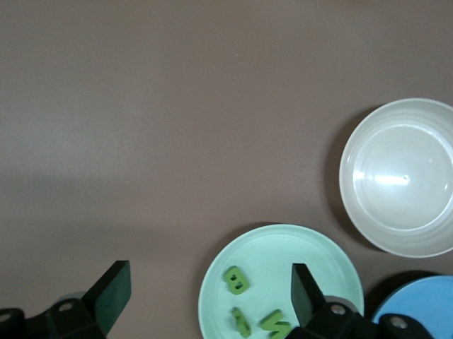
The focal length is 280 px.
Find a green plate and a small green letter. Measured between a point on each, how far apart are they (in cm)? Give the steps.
Green plate: pixel (265, 252), depth ≈ 34.5 cm
Small green letter: pixel (235, 278), depth ≈ 34.0 cm
Gap across the image ≈ 4.9 cm
Depth gap = 34.5 - 34.0 = 0.5 cm
Total distance = sqrt(gap across the image^2 + depth gap^2) = sqrt(4.9^2 + 0.5^2) = 4.9 cm
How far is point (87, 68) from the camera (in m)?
0.35
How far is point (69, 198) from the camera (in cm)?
34.3
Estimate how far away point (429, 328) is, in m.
0.35
